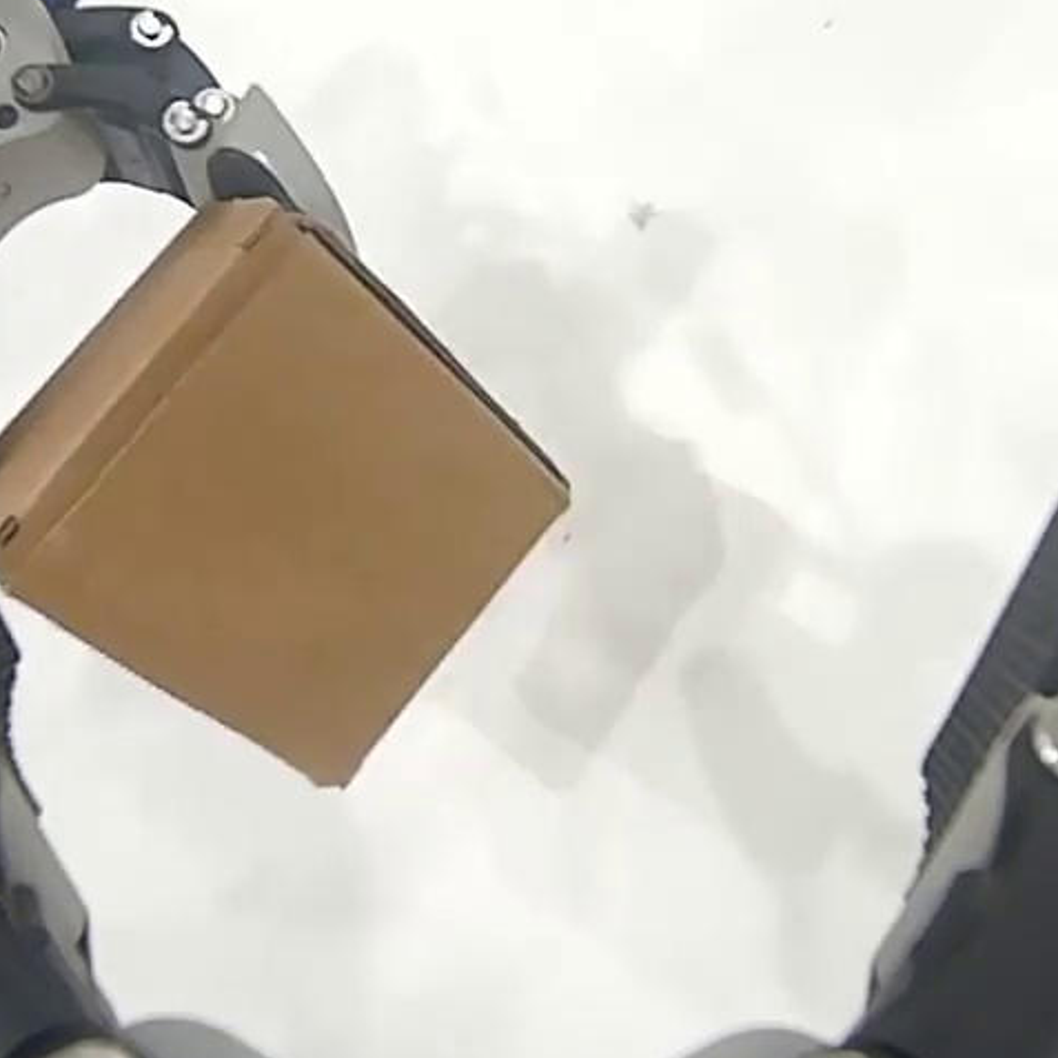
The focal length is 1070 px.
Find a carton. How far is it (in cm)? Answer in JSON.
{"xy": [265, 500], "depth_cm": 19.1}
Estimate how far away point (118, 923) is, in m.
0.353
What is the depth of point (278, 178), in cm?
22.5
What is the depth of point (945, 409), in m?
0.258
